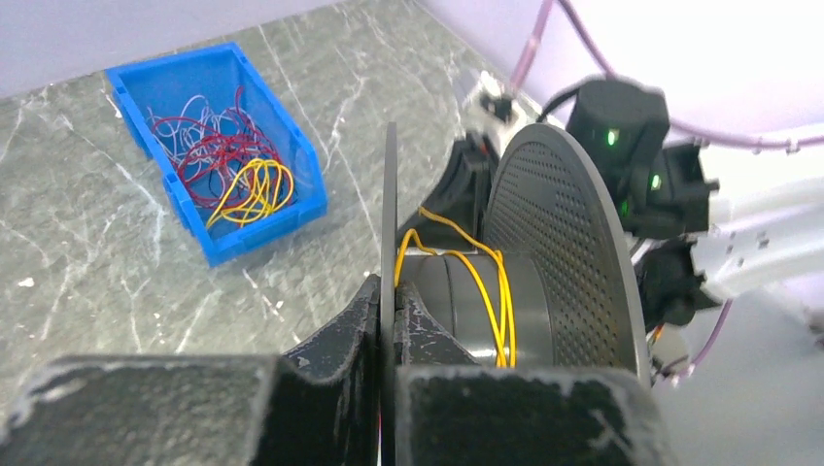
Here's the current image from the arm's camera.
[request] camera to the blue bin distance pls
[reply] 501 mm
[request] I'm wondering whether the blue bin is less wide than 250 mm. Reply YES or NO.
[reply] YES
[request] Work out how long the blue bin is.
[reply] 251 mm
